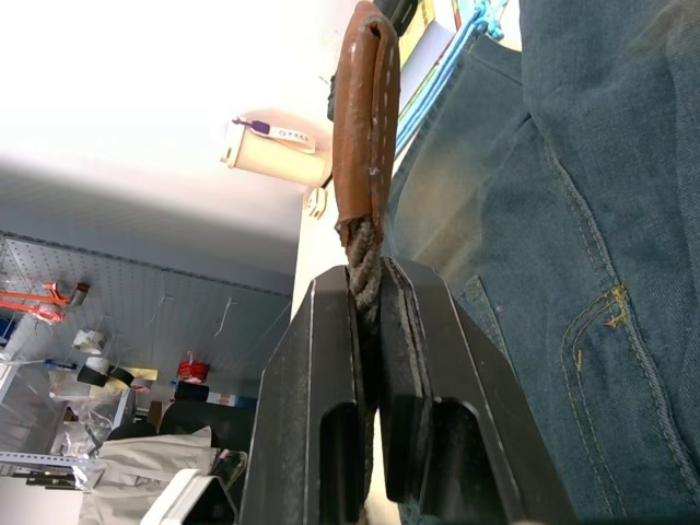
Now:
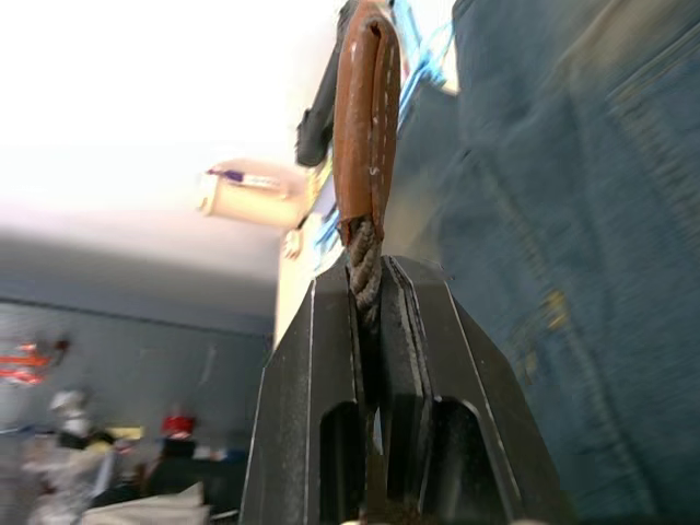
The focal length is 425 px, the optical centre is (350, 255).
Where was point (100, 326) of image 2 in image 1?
[120, 271]
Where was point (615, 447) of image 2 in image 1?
[679, 469]
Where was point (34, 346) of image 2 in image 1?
[56, 285]
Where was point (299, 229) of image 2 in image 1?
[324, 187]
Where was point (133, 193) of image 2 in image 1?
[157, 137]
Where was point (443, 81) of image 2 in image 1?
[500, 36]
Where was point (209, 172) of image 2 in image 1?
[235, 121]
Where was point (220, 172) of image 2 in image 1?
[246, 122]
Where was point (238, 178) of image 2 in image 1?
[265, 130]
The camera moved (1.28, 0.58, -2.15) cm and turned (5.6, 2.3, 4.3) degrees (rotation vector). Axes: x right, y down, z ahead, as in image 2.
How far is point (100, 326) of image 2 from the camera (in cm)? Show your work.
Match in image 1: (120, 271)
Lens distortion: small
With the camera's turn undone = (120, 271) rotated by (-5.6, -2.3, -4.3) degrees = (98, 332)
Parallax in y = 332 - 326 = 6 px, too small to triangulate
Depth by eye ≈ 85.5 cm
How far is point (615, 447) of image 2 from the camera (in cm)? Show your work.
Match in image 1: (679, 469)
Lens distortion: too large to triangulate
Depth by eye ≈ 17.5 cm
